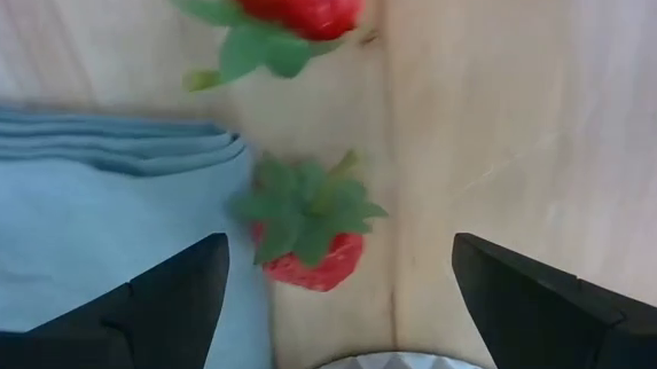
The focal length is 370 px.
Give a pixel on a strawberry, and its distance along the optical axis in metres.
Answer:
[309,238], 0.101 metres

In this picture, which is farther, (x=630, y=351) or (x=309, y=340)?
(x=309, y=340)

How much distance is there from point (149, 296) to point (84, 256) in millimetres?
66

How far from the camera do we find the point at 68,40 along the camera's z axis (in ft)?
0.336

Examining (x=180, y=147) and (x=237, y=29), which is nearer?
(x=237, y=29)

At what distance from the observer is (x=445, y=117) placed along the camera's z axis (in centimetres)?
10.3

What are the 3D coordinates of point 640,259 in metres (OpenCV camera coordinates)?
(0.096, 0.023, 0.117)

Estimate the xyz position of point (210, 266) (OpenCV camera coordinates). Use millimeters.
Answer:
(-28, 19, 87)

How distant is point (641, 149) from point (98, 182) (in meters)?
0.148

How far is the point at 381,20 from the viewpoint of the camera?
94 mm

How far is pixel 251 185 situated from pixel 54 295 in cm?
8.6

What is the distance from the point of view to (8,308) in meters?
0.133

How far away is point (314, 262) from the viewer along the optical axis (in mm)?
100

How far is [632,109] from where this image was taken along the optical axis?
0.322ft

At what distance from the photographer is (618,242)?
11.5cm

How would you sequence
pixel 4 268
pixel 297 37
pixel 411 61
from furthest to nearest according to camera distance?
1. pixel 4 268
2. pixel 411 61
3. pixel 297 37

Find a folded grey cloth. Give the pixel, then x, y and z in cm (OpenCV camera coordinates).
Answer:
[77,210], at (-7.3, 0.8, 10.5)

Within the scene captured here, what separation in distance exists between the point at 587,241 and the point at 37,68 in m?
0.174

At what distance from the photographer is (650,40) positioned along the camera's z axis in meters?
0.091
